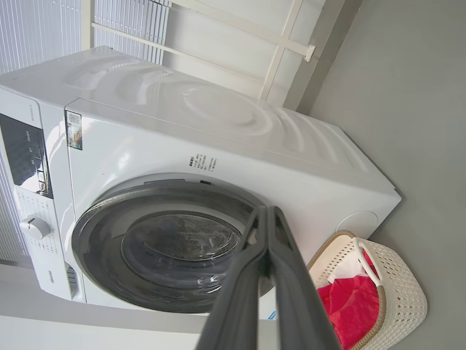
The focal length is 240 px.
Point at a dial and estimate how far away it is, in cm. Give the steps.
Location: (34, 226)
Edge pixels: (27, 216), (42, 238)
Apparent span = √((42 - 27)² + (238 - 216)²) = 27 px
Physical span ≈ 5.5 cm
Distance = focal length × physical span / apparent span = 240 × 5.5 / 27 = 48.9 cm
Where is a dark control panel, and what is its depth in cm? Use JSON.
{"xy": [24, 155], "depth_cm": 42.2}
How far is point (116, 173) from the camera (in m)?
0.442
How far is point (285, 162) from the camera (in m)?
0.464
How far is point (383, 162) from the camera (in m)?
0.654
